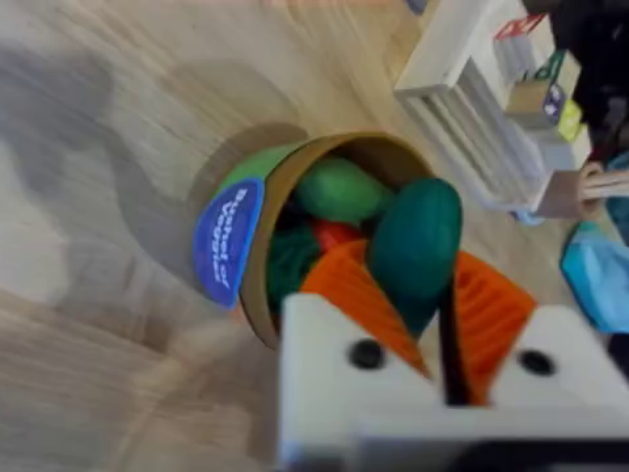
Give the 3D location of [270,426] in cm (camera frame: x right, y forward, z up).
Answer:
(-3.4, 35.9, -14.5)

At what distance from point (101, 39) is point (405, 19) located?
24.5cm

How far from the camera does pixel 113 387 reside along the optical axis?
10.84 inches

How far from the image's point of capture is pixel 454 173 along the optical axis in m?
0.459

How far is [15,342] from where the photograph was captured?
238 millimetres

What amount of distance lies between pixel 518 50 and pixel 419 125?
0.293 feet

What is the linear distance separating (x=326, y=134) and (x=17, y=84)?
0.201 meters

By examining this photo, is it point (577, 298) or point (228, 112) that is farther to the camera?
point (577, 298)

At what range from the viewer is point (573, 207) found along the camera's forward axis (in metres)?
0.489

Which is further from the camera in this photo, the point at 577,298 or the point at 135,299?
the point at 577,298

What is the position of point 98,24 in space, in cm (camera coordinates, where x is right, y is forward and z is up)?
(-11.4, 24.5, 11.2)

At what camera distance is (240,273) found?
0.754 ft

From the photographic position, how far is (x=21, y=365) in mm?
241

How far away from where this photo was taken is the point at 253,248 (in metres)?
0.219

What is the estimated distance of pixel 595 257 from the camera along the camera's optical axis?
60.7cm

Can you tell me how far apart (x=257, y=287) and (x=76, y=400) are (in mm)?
137

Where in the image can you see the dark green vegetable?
[414,249]

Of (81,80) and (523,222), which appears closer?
(81,80)
